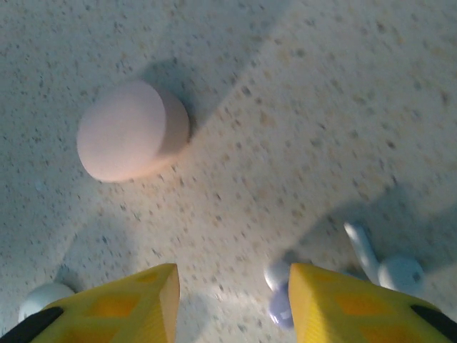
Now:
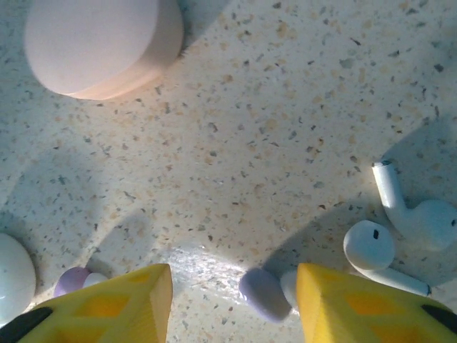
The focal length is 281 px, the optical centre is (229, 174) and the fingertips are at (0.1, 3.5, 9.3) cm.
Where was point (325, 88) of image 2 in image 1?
[301, 164]
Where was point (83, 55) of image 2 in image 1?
[115, 153]
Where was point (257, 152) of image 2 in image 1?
[252, 216]
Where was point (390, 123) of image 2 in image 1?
[357, 190]
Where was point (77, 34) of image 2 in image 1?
[111, 138]
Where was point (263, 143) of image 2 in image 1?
[256, 209]
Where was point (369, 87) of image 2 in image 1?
[337, 161]
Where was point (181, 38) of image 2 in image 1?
[187, 129]
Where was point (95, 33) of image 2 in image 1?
[123, 137]
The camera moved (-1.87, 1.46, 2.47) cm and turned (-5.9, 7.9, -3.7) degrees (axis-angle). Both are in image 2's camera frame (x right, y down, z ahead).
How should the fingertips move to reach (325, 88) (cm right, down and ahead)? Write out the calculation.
In image 1: (301, 164)
Lens distortion: small
With the camera's turn undone = (301, 164) rotated by (5.9, -7.9, 3.7) degrees = (263, 139)
Parallax in x = 263 - 325 = -62 px
Pixels from centre = 263 - 229 = 34 px
Depth = (focal length * move right - pixels from centre * move ahead) / parallax = (281 * (-1.87) - 34 * 2.47) / (-62) = (-525.47 - 83.98) / (-62) = -609.45 / (-62) = 9.8 cm
Right of the camera = (x - centre x) * depth / focal length = (325 - 229) * 9.8 / 281 = 3.3 cm
Down from the camera = (y - centre y) * depth / focal length = (88 - 174) * 9.8 / 281 = -3.0 cm
Offset = (right, down, depth) - fingertips = (3.3, -3.0, 9.8) - (0.1, 3.5, 9.3) = (3.2, -6.5, 0.5) cm
Would closing now pinch that exact spot? no
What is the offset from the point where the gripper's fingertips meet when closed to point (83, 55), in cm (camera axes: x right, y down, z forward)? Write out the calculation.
In image 1: (115, 153)
Lens distortion: small
With the camera's turn undone = (115, 153) rotated by (5.9, -7.9, 3.7) degrees = (67, 112)
Parallax in y = 112 - 55 = 57 px
Pixels from centre = 112 - 174 = -62 px
Depth = (focal length * move down - pixels from centre * move ahead) / parallax = (281 * 1.46 - (-62) * 2.47) / 57 = (410.26 - (-153.14)) / 57 = 563.4 / 57 = 9.9 cm
Right of the camera = (x - centre x) * depth / focal length = (83 - 229) * 9.9 / 281 = -5.1 cm
Down from the camera = (y - centre y) * depth / focal length = (55 - 174) * 9.9 / 281 = -4.2 cm
Offset = (right, down, depth) - fingertips = (-5.1, -4.2, 9.9) - (0.1, 3.5, 9.3) = (-5.2, -7.7, 0.6) cm
Would closing now pinch that exact spot? no
